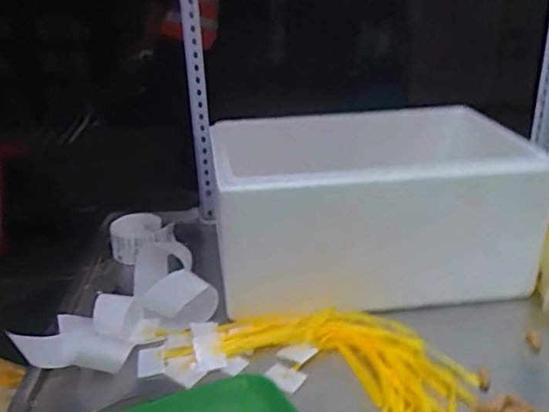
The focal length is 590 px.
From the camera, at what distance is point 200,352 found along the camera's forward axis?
874mm

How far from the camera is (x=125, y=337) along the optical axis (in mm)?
879

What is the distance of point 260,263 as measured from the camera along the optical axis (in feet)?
3.38

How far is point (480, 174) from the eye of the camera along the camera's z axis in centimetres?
94.4

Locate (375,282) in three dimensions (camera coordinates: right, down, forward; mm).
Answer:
(185, 141, 1082)

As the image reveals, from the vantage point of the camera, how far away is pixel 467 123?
4.113ft

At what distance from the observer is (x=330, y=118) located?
48.43 inches

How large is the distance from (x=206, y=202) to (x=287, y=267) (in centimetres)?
37.5

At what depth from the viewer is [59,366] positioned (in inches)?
32.90

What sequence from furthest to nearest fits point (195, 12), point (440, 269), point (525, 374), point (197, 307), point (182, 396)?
point (195, 12) → point (440, 269) → point (197, 307) → point (525, 374) → point (182, 396)

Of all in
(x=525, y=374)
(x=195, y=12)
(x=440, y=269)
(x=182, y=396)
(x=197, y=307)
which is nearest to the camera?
(x=182, y=396)

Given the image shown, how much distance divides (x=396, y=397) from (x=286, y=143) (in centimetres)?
63.7

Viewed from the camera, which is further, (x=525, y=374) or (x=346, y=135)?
(x=346, y=135)

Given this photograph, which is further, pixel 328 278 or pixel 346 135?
pixel 346 135

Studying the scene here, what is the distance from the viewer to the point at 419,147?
4.240 feet

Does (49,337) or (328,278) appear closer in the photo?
(49,337)

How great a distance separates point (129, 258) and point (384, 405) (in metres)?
0.61

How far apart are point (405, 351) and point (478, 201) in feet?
0.92

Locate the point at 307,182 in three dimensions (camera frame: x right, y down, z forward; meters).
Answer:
(0.050, -0.035, 0.898)

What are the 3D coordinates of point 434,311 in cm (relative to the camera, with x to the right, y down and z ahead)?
(26.7, 17.6, 98.7)

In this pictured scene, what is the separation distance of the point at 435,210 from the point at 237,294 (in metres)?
0.38

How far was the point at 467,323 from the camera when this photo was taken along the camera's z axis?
37.64 inches

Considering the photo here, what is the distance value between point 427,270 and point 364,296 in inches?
4.92
